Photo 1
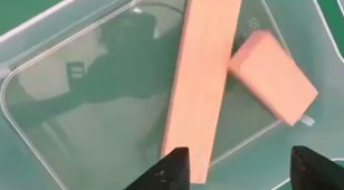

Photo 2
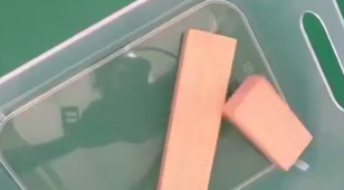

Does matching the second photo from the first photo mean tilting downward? no
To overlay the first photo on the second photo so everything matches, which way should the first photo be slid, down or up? down
